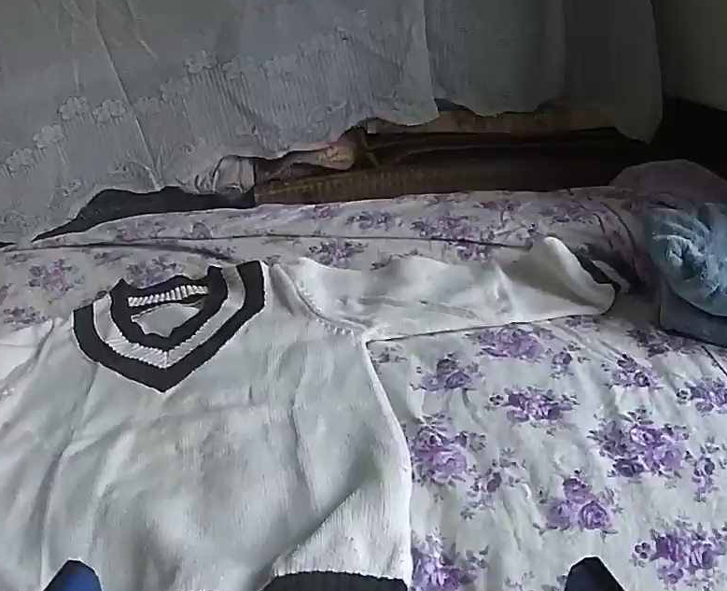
Looking at this photo, what's the depth of pixel (291,493), in centimeters? Format: JSON
=> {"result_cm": 32.1}
What depth would a depth sensor at the camera report for pixel (652,542), in centimeters? Format: JSON
=> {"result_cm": 26.9}
Find the distance between pixel (266,71) and the camera. Answer in centimeters. Format: JSON
=> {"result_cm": 80.5}
